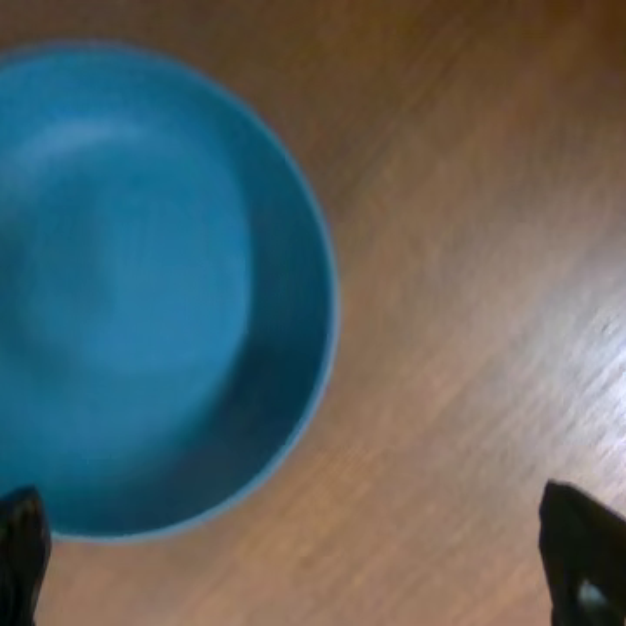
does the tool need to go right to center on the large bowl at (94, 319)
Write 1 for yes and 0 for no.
0
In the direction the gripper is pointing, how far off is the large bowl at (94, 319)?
17.3 centimetres
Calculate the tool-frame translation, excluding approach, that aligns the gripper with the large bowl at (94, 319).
left: 9.0 centimetres, down: 4.5 centimetres
